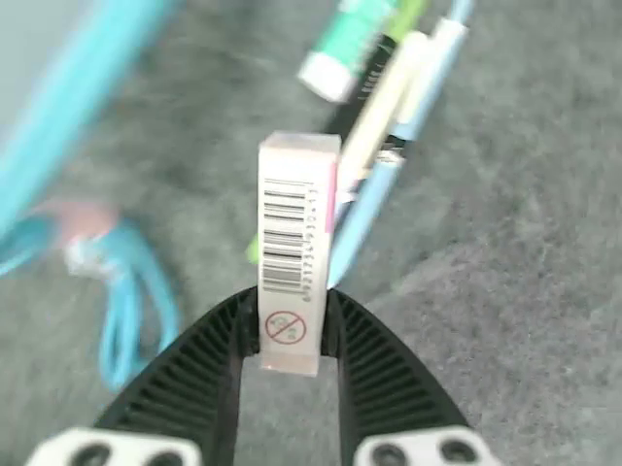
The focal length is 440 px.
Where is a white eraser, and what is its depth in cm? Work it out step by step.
Pixel: (293, 244)
Endpoints: (258, 249), (329, 256)
Span in pixels = √((329 − 258)² + (256 − 249)²) = 71 px
Physical span ≈ 1.8 cm
Distance from the camera = focal length × physical span / span in pixels = 440 × 1.8 / 71 = 11.2 cm
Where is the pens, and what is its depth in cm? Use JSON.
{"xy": [389, 127], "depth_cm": 19.5}
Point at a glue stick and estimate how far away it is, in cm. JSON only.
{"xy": [355, 49], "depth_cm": 17.8}
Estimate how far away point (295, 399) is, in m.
0.227
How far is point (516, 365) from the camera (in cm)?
23.2
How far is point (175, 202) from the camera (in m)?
0.201
